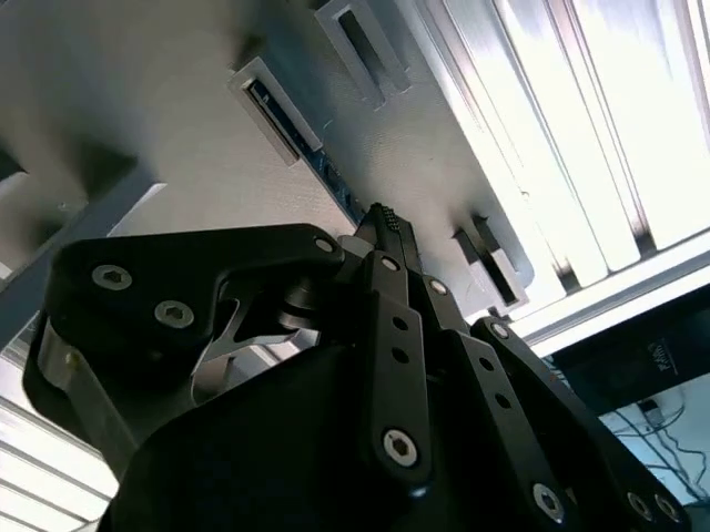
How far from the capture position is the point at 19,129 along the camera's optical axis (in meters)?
0.17

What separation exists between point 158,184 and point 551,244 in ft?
0.59

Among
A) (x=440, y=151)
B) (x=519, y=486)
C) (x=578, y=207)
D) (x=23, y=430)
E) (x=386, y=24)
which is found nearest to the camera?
(x=519, y=486)

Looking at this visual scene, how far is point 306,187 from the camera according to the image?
0.19 meters

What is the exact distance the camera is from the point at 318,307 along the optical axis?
11.5cm

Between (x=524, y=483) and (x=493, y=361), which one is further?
(x=493, y=361)

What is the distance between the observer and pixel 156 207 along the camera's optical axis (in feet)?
0.62

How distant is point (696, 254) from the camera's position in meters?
0.22

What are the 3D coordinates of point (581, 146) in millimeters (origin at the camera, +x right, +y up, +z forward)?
(96, 49, 184)

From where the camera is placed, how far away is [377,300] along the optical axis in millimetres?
100

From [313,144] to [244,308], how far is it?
2.79 inches

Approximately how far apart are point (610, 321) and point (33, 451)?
37.2cm

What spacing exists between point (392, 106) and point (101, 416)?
14.0 centimetres

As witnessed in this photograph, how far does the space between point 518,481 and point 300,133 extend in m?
0.12

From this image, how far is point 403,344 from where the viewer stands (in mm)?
89

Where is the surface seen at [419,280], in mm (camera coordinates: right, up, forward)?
(19, -5, 128)

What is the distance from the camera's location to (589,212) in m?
0.20

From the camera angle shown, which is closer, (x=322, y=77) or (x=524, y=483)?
(x=524, y=483)

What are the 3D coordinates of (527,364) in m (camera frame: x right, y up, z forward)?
(0.044, -0.026, 0.111)

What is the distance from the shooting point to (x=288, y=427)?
69 millimetres

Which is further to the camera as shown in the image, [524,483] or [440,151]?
[440,151]

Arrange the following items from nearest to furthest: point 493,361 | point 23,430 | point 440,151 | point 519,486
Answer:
1. point 519,486
2. point 493,361
3. point 440,151
4. point 23,430

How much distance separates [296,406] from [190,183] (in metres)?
0.14
